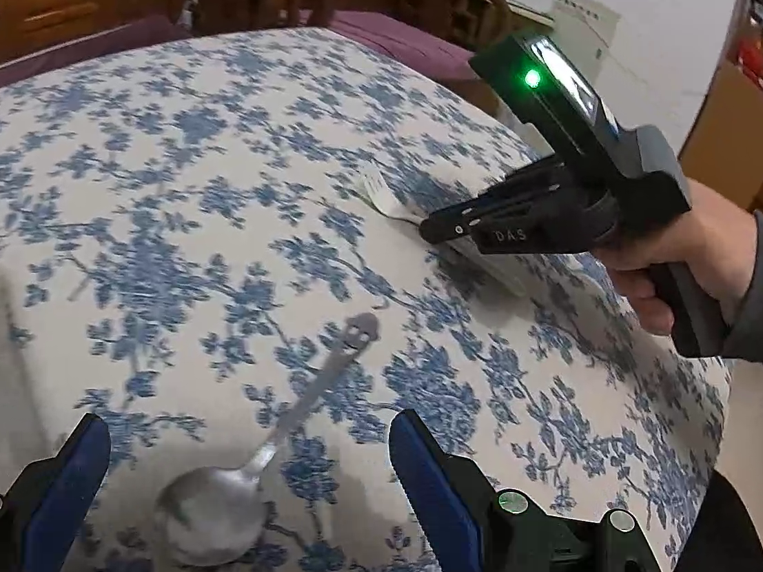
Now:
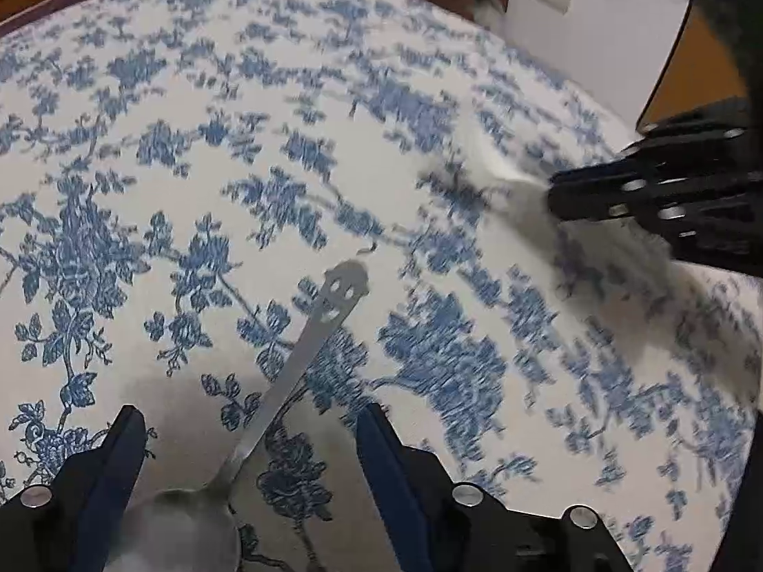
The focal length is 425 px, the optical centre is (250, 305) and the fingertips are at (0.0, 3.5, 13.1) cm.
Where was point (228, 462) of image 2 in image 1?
[260, 451]
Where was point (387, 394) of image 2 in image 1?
[386, 415]
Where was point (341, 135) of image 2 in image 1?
[369, 212]
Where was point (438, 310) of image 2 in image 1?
[430, 358]
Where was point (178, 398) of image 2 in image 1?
[224, 399]
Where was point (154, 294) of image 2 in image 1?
[210, 318]
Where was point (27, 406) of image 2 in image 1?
[93, 391]
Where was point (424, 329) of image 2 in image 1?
[418, 371]
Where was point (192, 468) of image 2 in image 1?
[231, 452]
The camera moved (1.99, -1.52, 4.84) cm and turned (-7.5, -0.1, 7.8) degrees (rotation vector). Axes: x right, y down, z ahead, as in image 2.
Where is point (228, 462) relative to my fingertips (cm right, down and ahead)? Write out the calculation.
Same point in image 1: (260, 451)
Lens distortion: small
With the camera's turn undone = (260, 451) rotated by (7.5, 0.1, -7.8) degrees = (276, 389)
Parallax in y = 389 - 462 = -73 px
Pixels from centre = 389 - 305 = 84 px
Depth = (focal length × move down - pixels from centre × move ahead) / parallax = (425 × (-1.52) - 84 × 4.84) / (-73) = (-646 - 406.56) / (-73) = -1052.56 / (-73) = 14.4 cm
Right of the camera ≈ -0.8 cm
Down from the camera ≈ 5.6 cm
From the fingertips = (right, down, depth) - fingertips = (-0.8, 5.6, 14.4) - (0.0, 3.5, 13.1) = (-0.8, 2.1, 1.3) cm
Between the fingers? no
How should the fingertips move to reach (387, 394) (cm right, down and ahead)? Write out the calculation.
Same point in image 1: (386, 415)
Lens distortion: small
With the camera's turn undone = (386, 415) rotated by (7.5, 0.1, -7.8) degrees = (393, 339)
Parallax in y = 339 - 394 = -55 px
Pixels from centre = 339 - 305 = 34 px
Depth = (focal length × move down - pixels from centre × move ahead) / parallax = (425 × (-1.52) - 34 × 4.84) / (-55) = (-646 - 164.56) / (-55) = -810.56 / (-55) = 14.7 cm
Right of the camera ≈ 5.0 cm
Down from the camera ≈ 3.2 cm
From the fingertips = (right, down, depth) - fingertips = (5.0, 3.2, 14.7) - (0.0, 3.5, 13.1) = (5.0, -0.3, 1.6) cm
Between the fingers? no
